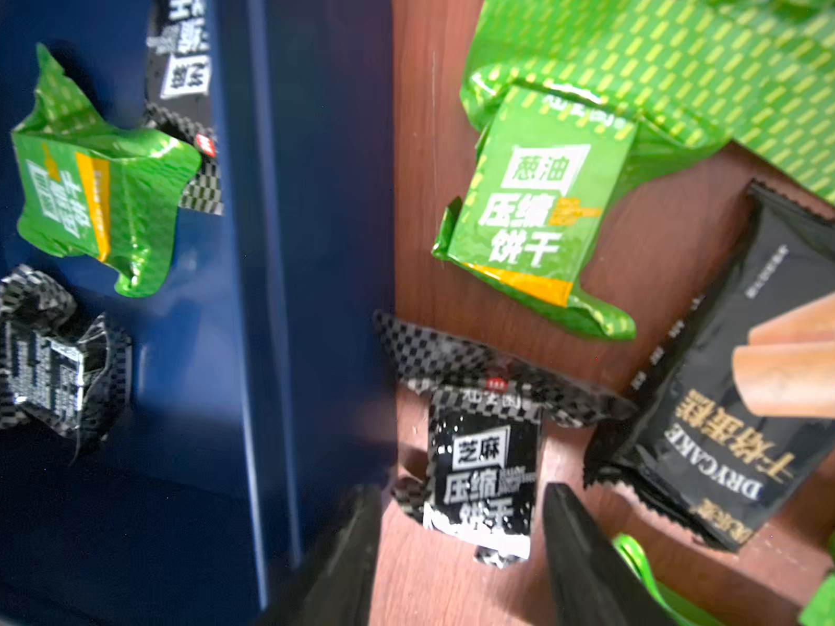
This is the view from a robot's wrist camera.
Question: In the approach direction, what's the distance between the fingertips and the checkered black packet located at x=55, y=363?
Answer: 4.5 centimeters in the pointing direction.

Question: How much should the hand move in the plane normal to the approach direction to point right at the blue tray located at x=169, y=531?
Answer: It's 10.9 centimeters to the left and 3.7 centimeters down in the gripper's frame.

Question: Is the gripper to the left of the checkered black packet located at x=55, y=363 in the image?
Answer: No

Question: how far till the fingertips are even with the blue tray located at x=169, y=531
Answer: Around 1.7 centimeters to go.

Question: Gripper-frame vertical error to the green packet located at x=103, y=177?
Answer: The gripper should go 7.5 centimeters up.

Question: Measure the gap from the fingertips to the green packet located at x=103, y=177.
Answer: 13.7 centimeters, roughly.

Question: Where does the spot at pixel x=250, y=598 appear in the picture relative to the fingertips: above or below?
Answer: The spot at pixel x=250, y=598 appears below the fingertips in the picture.

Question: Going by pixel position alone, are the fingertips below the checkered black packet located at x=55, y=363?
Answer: Yes.

